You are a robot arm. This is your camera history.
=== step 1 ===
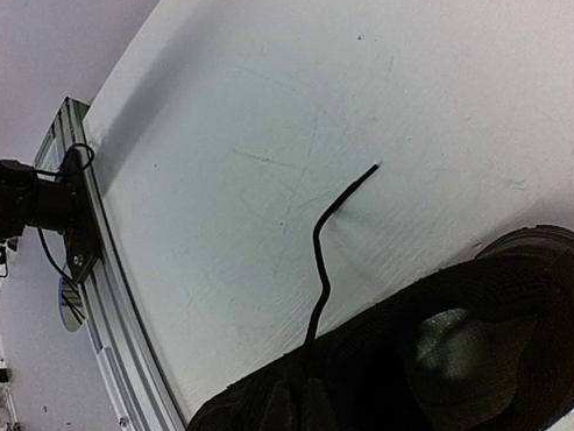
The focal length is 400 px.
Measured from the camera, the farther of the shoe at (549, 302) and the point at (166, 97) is the point at (166, 97).
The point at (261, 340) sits 288 mm from the camera.
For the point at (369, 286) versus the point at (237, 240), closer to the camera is the point at (369, 286).
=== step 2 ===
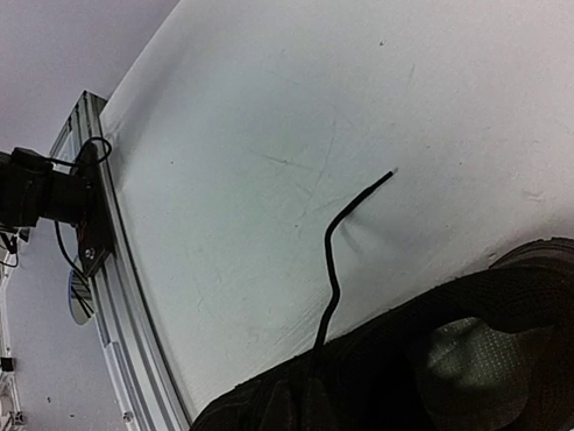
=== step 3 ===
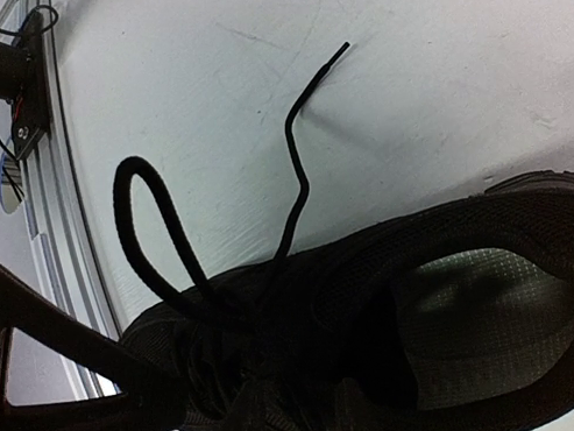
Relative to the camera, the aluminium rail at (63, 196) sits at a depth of 334 mm.
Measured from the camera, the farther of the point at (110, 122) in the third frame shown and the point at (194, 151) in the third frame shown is the point at (110, 122) in the third frame shown.
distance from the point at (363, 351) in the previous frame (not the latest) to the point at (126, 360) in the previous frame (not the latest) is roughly 323 mm
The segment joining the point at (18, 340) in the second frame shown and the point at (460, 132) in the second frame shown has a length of 807 mm.
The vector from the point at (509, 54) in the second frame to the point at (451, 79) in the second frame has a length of 43 mm.
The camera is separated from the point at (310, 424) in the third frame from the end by 74 mm.
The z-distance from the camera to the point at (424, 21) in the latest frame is 195 mm.
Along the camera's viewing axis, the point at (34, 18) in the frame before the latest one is 433 mm out.
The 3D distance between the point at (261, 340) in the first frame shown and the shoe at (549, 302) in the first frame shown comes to 227 mm.
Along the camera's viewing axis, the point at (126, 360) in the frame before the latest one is 383 mm out.
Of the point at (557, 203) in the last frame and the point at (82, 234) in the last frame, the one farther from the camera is the point at (82, 234) in the last frame.
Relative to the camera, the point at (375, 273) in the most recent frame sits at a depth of 114 mm.
